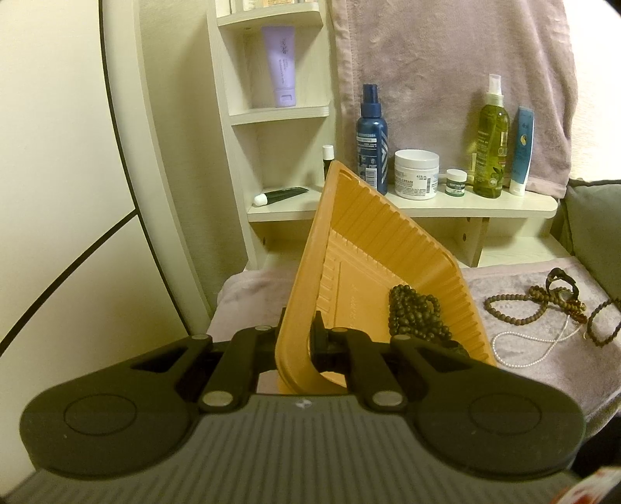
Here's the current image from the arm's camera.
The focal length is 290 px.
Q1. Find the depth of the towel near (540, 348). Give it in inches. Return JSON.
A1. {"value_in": 9.1}

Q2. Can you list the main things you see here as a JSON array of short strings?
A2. ["orange tray", "dark beads", "blue spray bottle", "white jar", "small jar", "green spray bottle", "blue tube", "purple tube", "shelves", "towels", "beaded strands", "grey cushion", "black gripper"]

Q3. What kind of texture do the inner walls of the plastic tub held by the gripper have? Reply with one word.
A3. Ribbed

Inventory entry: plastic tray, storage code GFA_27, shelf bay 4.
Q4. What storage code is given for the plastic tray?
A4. The storage code for the plastic tray is GFA_27.

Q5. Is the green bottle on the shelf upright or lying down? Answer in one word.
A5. Upright

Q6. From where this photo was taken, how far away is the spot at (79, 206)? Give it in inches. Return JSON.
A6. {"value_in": 12.3}

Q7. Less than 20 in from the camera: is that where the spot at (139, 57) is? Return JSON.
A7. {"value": true}

